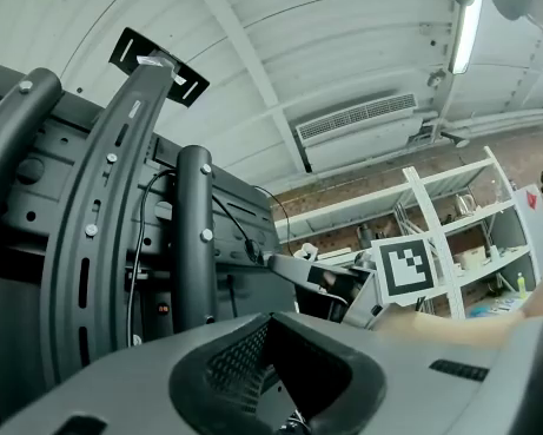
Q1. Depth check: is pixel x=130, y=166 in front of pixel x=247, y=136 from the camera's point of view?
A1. yes

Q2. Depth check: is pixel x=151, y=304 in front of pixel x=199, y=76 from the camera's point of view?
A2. yes

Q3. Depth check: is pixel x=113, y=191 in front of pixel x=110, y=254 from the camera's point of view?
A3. no

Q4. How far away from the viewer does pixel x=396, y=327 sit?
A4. about 14.2 cm

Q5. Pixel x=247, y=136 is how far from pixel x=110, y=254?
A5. about 196.6 cm

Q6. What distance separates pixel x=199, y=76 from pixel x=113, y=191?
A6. about 41.0 cm

